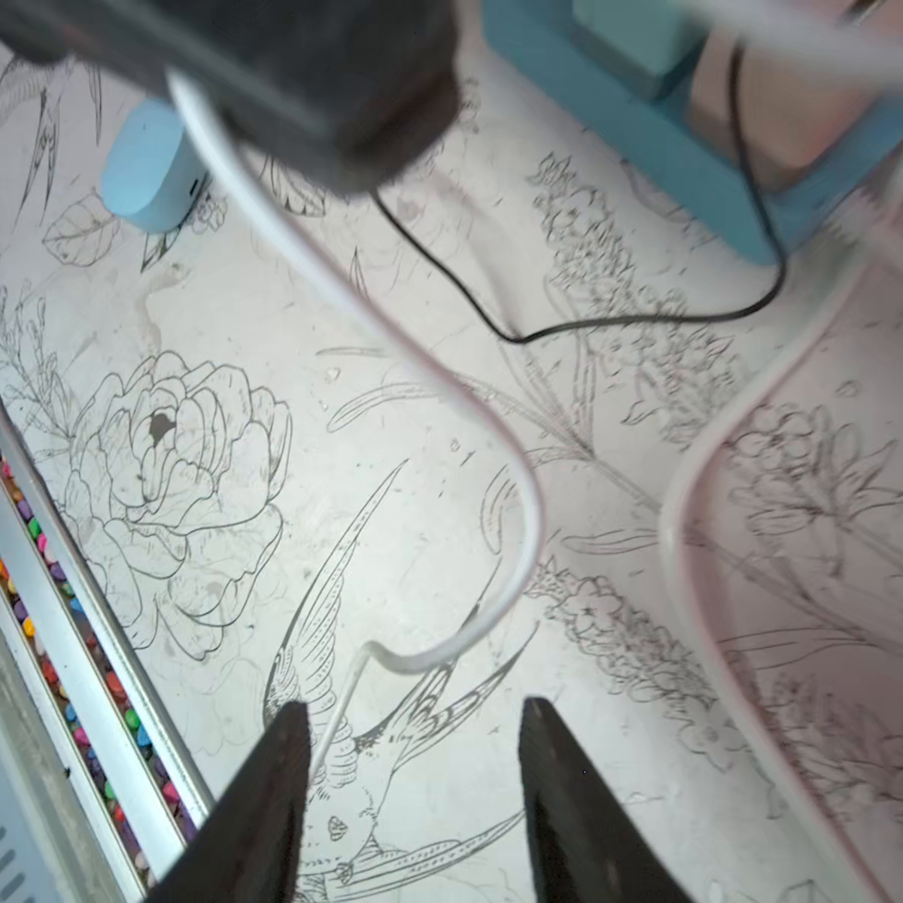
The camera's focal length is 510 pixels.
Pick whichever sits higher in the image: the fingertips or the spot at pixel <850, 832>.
The fingertips
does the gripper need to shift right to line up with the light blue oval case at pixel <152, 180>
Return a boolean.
False
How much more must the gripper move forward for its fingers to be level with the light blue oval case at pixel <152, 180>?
Around 20.2 centimetres
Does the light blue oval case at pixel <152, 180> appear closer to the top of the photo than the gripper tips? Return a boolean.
True
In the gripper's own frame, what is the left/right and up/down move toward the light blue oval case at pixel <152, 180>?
Left 12.5 centimetres and up 8.4 centimetres
